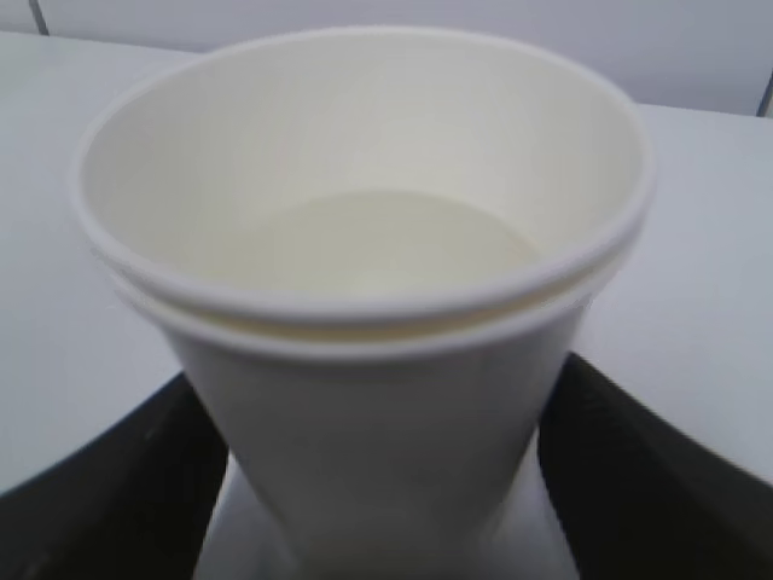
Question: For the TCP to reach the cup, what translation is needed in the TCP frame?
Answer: Left by 0.3 centimeters, up by 3.1 centimeters and forward by 1.5 centimeters.

